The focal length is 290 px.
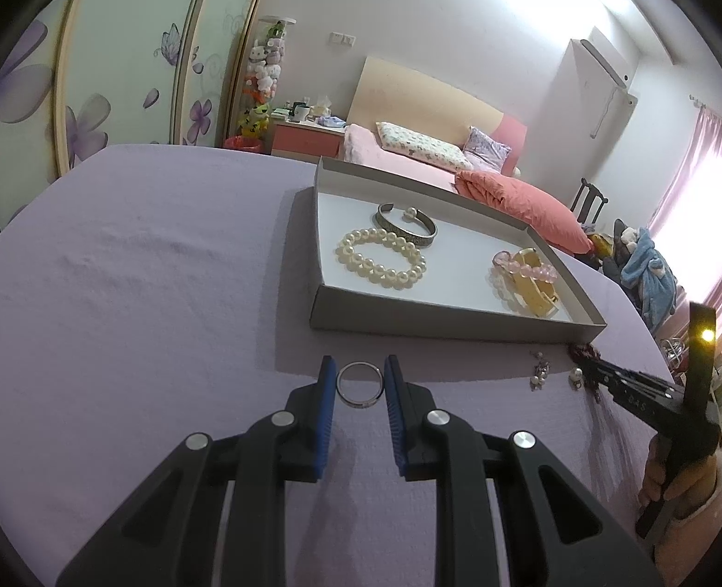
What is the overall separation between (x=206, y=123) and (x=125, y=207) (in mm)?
1654

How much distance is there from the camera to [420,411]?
84mm

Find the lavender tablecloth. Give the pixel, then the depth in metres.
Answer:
(153, 293), 0.144 metres

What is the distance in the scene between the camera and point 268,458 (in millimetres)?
61

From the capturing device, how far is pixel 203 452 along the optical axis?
0.060m

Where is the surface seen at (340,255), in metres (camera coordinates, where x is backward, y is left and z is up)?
(-0.219, 0.016, 0.030)

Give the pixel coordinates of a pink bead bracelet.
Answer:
(523,268)

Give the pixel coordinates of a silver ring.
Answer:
(347, 394)

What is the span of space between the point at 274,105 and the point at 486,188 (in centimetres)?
157.8

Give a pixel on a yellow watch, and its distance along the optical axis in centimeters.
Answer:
(535,293), 24.4 centimeters

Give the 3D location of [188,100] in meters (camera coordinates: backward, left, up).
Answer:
(-0.972, 0.855, 0.959)

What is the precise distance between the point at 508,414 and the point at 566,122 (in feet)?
9.837

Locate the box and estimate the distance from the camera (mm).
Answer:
(454, 317), 171 mm

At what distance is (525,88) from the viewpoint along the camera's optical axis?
1.621 metres

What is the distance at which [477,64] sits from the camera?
1.518 m

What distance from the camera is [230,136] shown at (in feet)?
5.652

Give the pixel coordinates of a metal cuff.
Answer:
[406,224]

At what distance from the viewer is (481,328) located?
0.186 meters

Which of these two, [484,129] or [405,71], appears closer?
[405,71]

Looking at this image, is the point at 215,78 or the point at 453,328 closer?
the point at 453,328

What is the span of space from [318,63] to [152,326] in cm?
213.3

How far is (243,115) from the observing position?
5.164 feet

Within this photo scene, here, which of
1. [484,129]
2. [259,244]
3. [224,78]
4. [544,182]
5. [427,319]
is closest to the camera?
[427,319]
